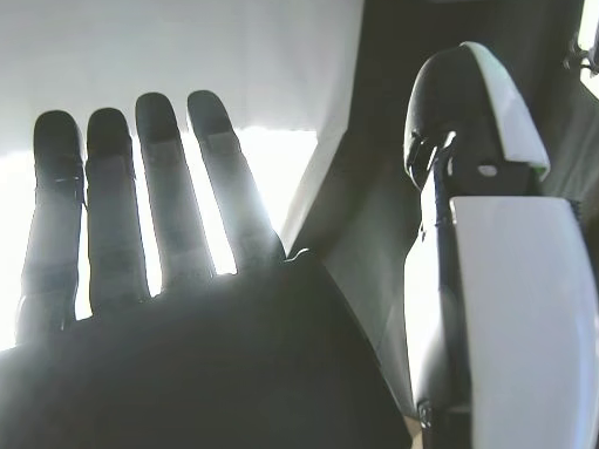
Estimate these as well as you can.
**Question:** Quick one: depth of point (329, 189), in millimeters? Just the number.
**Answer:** 760

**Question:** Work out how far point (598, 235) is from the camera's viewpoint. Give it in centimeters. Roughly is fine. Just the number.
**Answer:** 76

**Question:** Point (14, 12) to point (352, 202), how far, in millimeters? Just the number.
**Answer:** 675

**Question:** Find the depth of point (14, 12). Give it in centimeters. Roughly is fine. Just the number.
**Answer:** 28

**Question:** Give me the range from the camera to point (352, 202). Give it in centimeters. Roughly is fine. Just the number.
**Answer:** 84

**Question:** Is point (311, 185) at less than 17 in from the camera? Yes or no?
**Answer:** No

